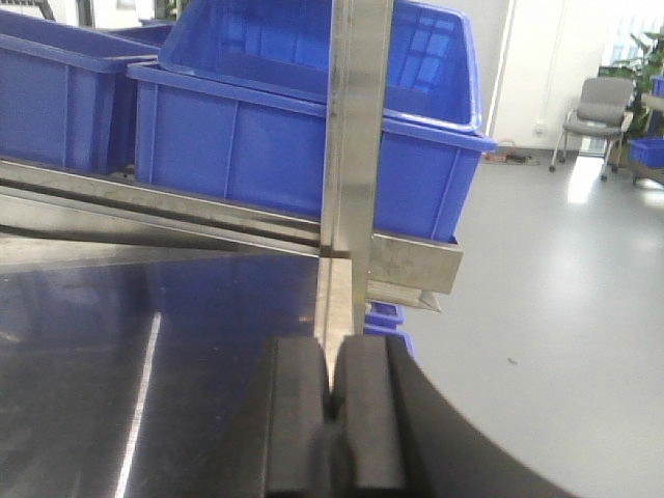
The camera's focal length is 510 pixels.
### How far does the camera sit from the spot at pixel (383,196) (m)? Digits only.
0.692

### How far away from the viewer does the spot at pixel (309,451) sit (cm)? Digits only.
8.1

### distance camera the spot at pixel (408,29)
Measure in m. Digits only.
0.902

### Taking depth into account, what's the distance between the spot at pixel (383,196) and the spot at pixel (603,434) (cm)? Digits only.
125.4

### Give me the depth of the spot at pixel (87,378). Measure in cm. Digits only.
39.0

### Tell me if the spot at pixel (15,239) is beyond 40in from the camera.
no

